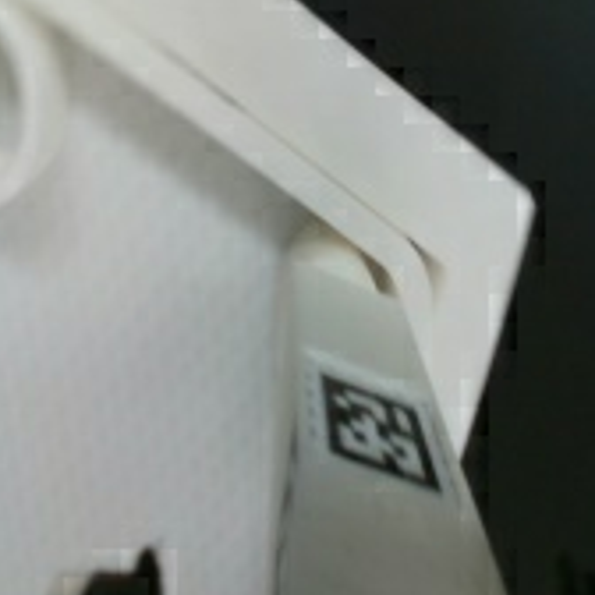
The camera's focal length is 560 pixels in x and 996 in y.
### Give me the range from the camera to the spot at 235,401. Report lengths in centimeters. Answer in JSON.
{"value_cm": 19.1}

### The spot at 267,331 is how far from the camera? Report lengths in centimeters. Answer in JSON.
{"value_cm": 18.8}

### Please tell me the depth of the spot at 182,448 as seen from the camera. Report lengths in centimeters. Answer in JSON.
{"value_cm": 19.2}

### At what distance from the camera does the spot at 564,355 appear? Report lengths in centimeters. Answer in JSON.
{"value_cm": 20.2}

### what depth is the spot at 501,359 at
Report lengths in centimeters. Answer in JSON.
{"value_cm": 19.9}

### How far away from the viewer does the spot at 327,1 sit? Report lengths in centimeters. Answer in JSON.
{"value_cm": 17.6}

